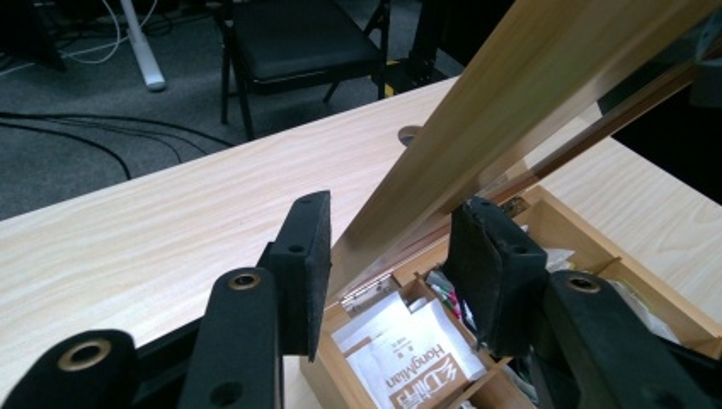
Distance of the spot at pixel (183, 31) from the lens?
[A] 3.49 m [B] 1.81 m [C] 6.72 m
[B] 1.81 m
The spot at pixel (183, 31) is how far from the spot at pixel (271, 283)?
[A] 1.34 m [B] 0.53 m [C] 0.84 m [D] 2.13 m
[D] 2.13 m
How far is the spot at pixel (164, 55) to the spot at pixel (186, 40)?
[A] 0.59 m [B] 0.09 m [C] 0.32 m [D] 0.17 m
[D] 0.17 m
Distance of the spot at pixel (208, 46) relative to the spot at pixel (584, 341)?
[A] 8.55 m [B] 17.66 m [C] 2.01 m [D] 4.14 m
[C] 2.01 m
Compute the depth of the spot at pixel (271, 283) in camera coordinates.
[A] 0.02 m [B] 0.15 m [C] 0.03 m [D] 0.07 m
[D] 0.07 m
Please tell me the depth of the spot at pixel (164, 55) as seen from the camera.
[A] 1.66 m [B] 0.89 m [C] 3.11 m [D] 5.82 m
[A] 1.66 m
